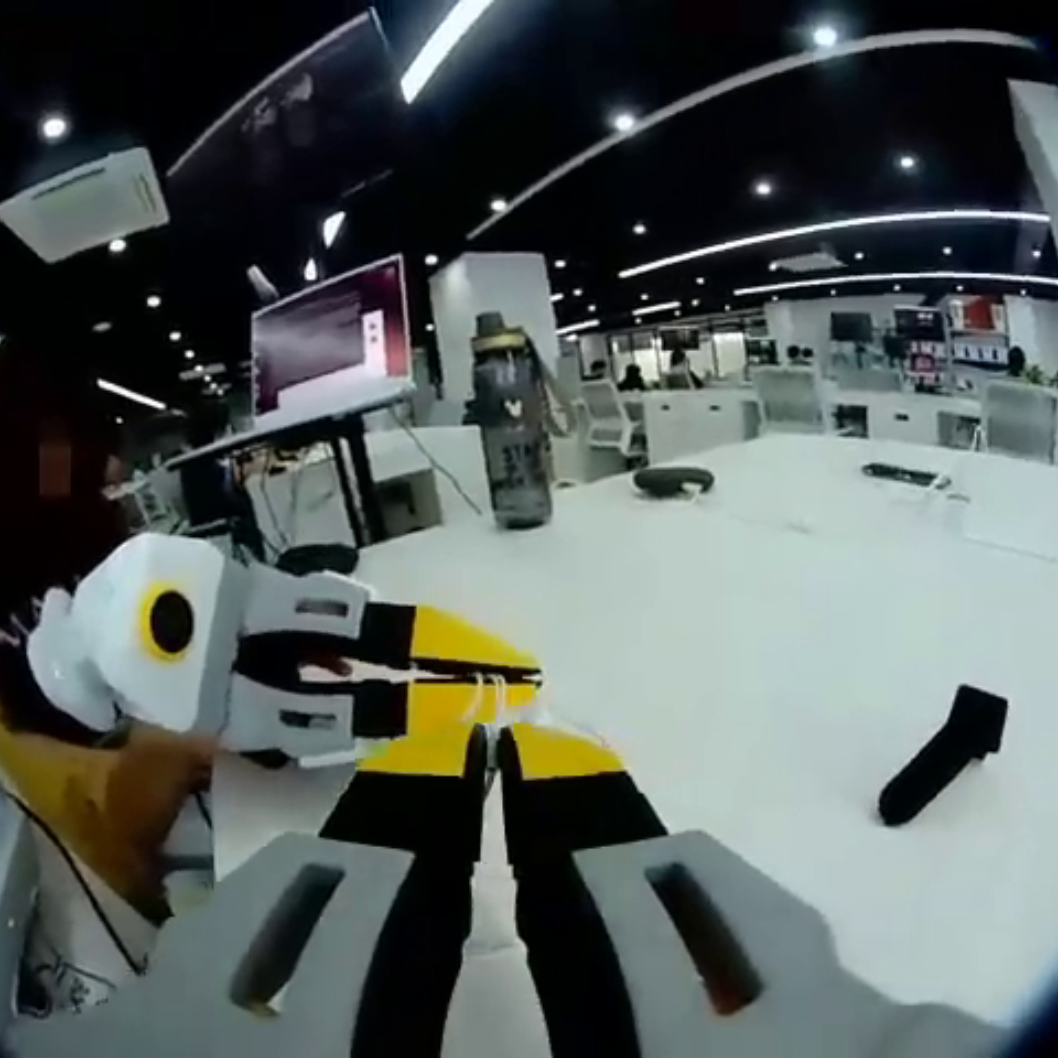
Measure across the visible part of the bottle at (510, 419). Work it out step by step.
True span ≈ 7.4 cm
Edges: (476, 423), (542, 417)
Apparent span = √((542 - 476)² + (423 - 417)²) = 66 px
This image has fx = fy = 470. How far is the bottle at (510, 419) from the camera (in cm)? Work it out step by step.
Distance from the camera = focal length · true span / apparent span = 470 · 7.4 / 66 = 52.7 cm
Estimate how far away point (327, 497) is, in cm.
186.3
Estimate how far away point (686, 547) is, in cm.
40.4
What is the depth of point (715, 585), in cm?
32.1
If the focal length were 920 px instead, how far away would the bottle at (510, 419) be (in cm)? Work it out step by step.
Distance from the camera = focal length · true span / apparent span = 920 · 7.4 / 66 = 103.2 cm
